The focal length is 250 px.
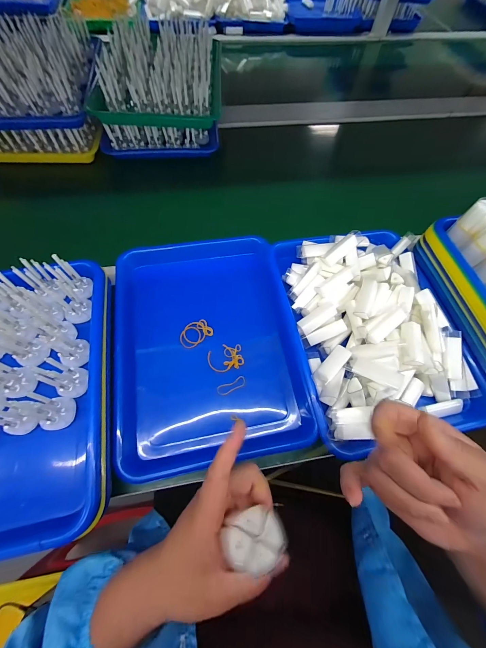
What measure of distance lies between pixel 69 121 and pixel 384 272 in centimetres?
62.8

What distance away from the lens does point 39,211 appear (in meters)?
0.702

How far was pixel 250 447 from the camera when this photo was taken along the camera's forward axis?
31.8cm

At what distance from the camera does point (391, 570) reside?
0.230 metres

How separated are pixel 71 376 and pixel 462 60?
1.594 metres

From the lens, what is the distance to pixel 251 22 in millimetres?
806

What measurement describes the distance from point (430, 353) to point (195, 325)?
0.321 metres

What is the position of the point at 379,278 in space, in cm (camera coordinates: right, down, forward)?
(19.3, -6.4, 35.6)

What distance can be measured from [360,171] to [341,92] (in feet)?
1.981

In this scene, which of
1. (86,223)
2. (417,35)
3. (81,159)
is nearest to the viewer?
(81,159)

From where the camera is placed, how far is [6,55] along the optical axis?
0.469 metres

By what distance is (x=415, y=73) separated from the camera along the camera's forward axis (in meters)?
0.981

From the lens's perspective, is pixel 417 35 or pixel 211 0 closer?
pixel 211 0

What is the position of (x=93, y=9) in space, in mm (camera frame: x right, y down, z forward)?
(-490, -1034, 831)

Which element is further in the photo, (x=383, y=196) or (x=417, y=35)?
(x=383, y=196)

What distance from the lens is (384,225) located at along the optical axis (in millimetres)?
1648

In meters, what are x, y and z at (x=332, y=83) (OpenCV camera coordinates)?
(0.371, -0.995, 1.047)

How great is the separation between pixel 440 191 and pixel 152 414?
1.779 meters

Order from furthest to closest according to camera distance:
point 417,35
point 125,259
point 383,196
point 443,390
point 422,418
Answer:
point 383,196
point 417,35
point 125,259
point 443,390
point 422,418

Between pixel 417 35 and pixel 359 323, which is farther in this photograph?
pixel 417 35

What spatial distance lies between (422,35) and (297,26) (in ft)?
1.538

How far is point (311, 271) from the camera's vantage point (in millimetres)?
378

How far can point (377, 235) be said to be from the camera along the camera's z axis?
0.439 meters
